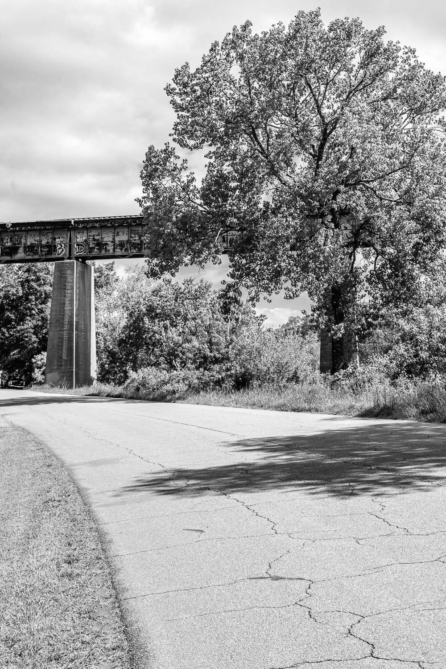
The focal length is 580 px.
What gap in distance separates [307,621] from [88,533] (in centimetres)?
269

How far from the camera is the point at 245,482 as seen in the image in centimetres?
663

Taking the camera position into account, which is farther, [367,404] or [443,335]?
[443,335]

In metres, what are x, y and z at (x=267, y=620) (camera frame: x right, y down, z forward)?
(0.24, 1.56, 3.16)

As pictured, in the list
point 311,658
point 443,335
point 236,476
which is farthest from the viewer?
point 443,335

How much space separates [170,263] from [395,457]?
732 inches

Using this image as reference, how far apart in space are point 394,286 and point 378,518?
62.7 feet

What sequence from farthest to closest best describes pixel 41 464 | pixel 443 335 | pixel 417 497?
pixel 443 335 → pixel 41 464 → pixel 417 497

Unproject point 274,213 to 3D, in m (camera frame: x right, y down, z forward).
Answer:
(2.03, -4.80, 22.97)

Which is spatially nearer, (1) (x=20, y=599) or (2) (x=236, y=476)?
(1) (x=20, y=599)

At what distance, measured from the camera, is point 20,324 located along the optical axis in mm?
58344

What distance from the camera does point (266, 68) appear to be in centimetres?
2261

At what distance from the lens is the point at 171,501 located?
6.04 m

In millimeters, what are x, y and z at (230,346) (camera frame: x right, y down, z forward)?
(337, 542, 26562)

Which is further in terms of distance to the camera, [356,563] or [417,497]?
[417,497]

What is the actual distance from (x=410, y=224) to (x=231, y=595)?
19.3m

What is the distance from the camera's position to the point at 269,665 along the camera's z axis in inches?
106

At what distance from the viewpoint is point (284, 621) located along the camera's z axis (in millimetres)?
3127

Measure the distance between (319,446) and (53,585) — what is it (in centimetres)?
537

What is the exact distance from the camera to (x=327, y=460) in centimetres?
737

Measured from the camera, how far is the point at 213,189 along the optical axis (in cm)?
2417

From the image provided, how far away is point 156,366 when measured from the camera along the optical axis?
34188mm

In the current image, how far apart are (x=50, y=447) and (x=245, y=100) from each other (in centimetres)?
1723
